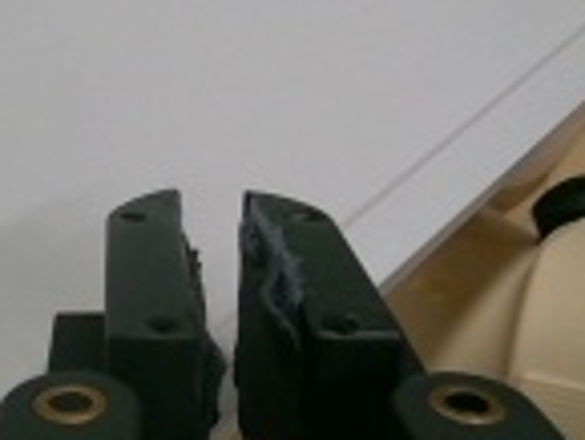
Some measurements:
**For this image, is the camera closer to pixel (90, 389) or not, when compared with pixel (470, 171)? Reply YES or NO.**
YES

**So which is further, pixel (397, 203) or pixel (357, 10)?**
pixel (357, 10)

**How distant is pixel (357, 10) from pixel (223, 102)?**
3.5 centimetres

